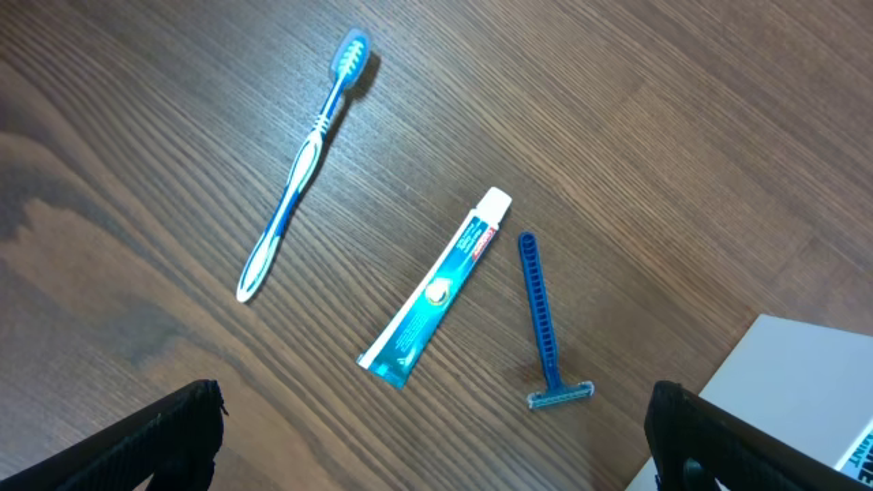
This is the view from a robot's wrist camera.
Question: Determine, in the wrist camera frame, whether the TCP must shift up or down to point straight at the blue-and-white toothbrush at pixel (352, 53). Tell me briefly.
Answer: Up, in the camera frame.

Question: Would a 40 cm advance of the TCP along its approach vector fall short of the blue-and-white toothbrush?
Answer: No.

Question: Where's the blue-and-white toothbrush relative to the claw, left or right? Tell me briefly.
Answer: Hmm, left.

